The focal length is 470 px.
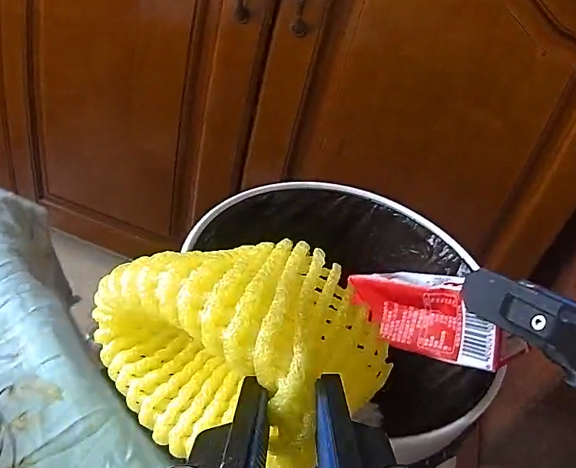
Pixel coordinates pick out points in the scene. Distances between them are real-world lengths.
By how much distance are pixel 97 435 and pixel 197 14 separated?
1.689 ft

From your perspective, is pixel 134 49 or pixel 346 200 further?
pixel 134 49

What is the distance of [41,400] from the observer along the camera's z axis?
196mm

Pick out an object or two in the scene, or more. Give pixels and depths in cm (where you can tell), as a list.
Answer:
- bin (444,425)
- wooden cabinet doors (170,34): 57.1 cm
- yellow foam net (231,334)

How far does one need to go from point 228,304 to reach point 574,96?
0.54 metres

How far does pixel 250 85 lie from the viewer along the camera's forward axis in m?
0.59

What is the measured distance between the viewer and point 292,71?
1.858 feet

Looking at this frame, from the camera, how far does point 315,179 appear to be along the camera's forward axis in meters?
0.66

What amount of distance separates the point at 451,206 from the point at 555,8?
0.30 metres

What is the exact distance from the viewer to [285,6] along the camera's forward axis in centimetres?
51.6

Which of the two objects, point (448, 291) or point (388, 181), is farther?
point (388, 181)

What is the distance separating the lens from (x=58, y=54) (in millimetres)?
628

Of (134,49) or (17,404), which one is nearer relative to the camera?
(17,404)

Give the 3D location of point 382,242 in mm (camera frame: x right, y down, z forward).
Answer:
(72, 6, 356)

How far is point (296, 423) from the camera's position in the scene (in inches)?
4.33

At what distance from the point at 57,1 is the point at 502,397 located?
0.95 m

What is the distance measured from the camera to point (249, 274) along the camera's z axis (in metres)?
0.13

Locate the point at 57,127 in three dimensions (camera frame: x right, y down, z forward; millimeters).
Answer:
(-382, -183, 714)
